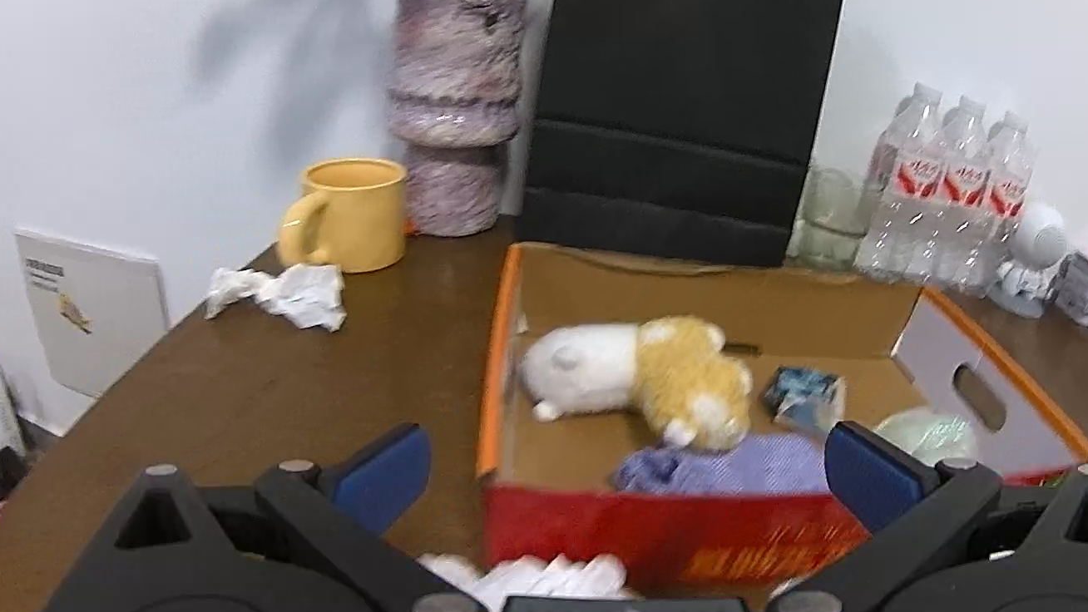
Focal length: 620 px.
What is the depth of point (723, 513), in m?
0.239
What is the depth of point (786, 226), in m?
0.584
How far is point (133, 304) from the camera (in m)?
0.765
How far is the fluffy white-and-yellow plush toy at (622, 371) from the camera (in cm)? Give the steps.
True size: about 13.4 cm
Endpoints: (525, 355), (750, 392)
Apparent size = sqrt((750 - 525)^2 + (392 - 355)^2) = 228 px
Depth = focal length * true size / apparent size = 620 * 13.4 / 228 = 36.4 cm
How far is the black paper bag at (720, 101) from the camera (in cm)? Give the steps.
True size: about 25.4 cm
Endpoints: (543, 69), (818, 119)
Apparent size = sqrt((818 - 543)^2 + (119 - 69)^2) = 280 px
Depth = focal length * true size / apparent size = 620 * 25.4 / 280 = 56.2 cm
